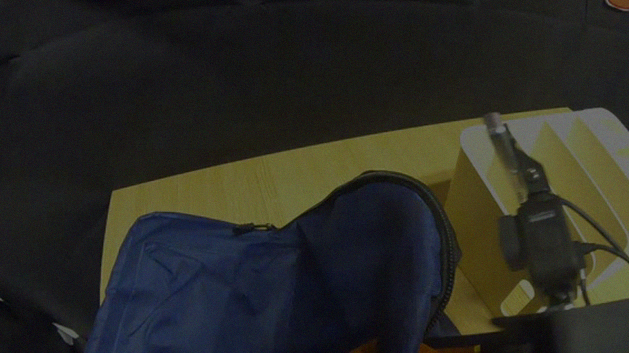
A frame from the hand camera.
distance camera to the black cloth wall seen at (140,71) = 44.5 cm
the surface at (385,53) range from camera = 52.6 cm
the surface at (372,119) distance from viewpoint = 65.0 cm
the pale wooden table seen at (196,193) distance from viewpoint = 60.8 cm
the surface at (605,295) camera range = 38.9 cm
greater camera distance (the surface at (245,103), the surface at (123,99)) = the surface at (245,103)
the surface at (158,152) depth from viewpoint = 57.9 cm
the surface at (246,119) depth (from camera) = 57.6 cm
